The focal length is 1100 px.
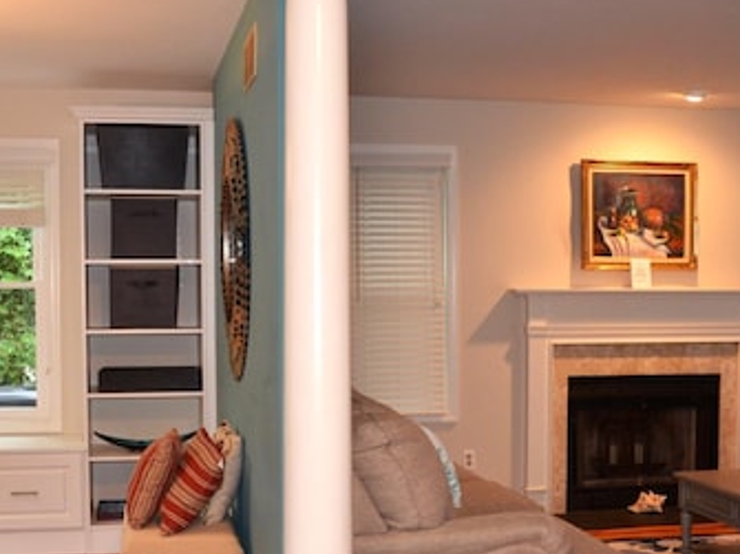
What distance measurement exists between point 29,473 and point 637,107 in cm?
404

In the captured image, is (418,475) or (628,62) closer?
(418,475)

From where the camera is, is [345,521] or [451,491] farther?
[451,491]

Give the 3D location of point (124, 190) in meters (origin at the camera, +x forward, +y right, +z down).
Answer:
(5.67, -1.27, -0.45)

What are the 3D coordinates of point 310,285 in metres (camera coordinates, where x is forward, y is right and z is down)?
(2.78, -0.15, 0.02)

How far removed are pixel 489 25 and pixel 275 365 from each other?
1.94 m

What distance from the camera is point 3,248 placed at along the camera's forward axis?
19.8 ft

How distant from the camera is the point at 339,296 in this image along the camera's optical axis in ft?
9.18

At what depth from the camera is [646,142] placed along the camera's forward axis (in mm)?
6661

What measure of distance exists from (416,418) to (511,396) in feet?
1.95

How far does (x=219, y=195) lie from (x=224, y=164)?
0.45m

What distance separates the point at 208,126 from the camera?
5.73 metres

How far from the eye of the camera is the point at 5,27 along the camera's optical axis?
4.46 metres

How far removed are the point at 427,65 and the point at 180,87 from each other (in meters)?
1.36

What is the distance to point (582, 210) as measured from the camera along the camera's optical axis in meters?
6.54

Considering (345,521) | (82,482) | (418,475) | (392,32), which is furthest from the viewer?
(82,482)

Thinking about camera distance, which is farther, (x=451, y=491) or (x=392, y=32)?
(x=392, y=32)

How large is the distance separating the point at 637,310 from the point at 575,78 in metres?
1.58

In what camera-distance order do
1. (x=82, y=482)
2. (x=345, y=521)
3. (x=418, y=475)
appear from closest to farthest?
(x=345, y=521)
(x=418, y=475)
(x=82, y=482)

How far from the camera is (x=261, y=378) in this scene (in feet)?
12.0

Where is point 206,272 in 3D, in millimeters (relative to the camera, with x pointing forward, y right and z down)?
(5729, -857, -22)

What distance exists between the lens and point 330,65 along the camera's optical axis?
9.08ft

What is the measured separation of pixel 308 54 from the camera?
2.76m
